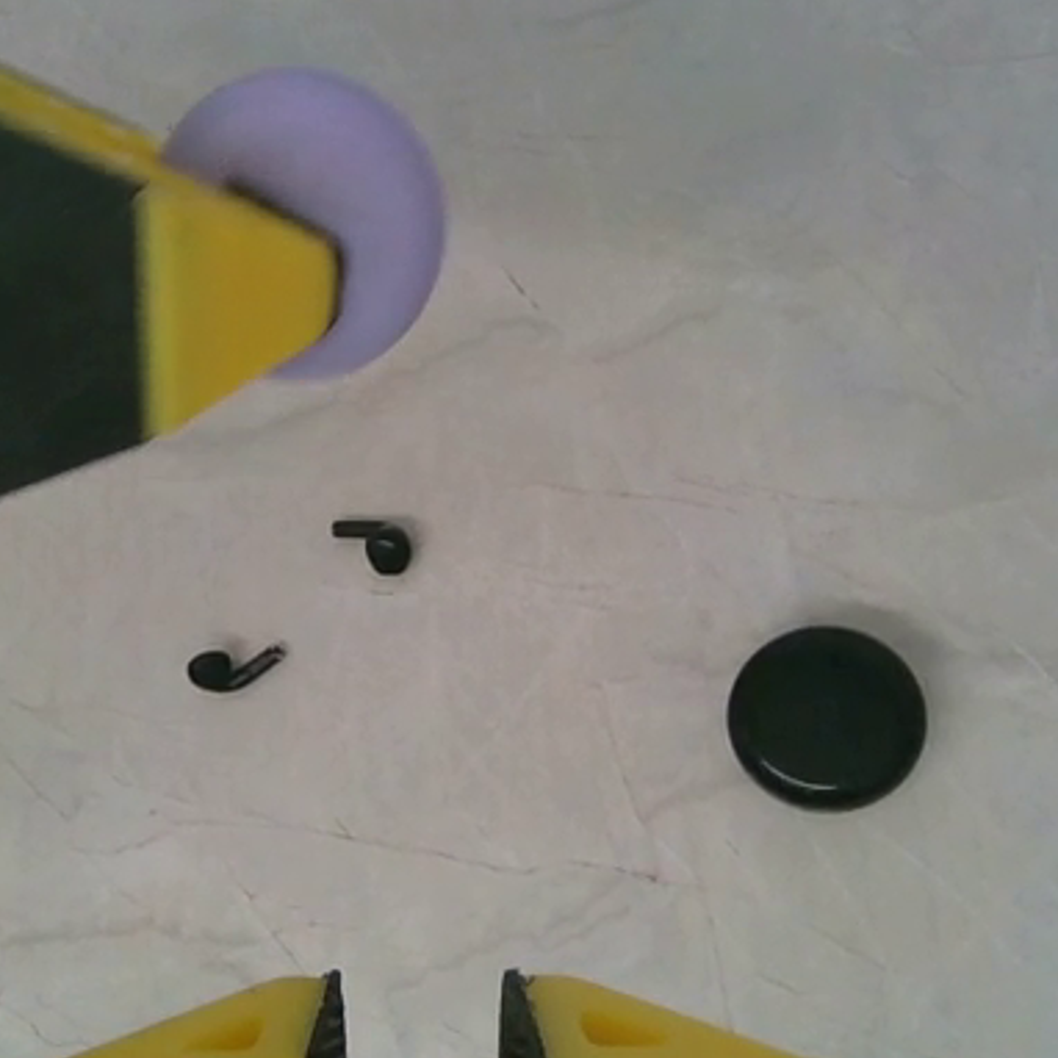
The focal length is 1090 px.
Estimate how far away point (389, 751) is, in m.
0.35
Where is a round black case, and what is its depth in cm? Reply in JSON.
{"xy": [826, 715], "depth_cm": 28.1}
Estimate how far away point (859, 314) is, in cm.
32.3
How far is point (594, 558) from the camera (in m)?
0.34
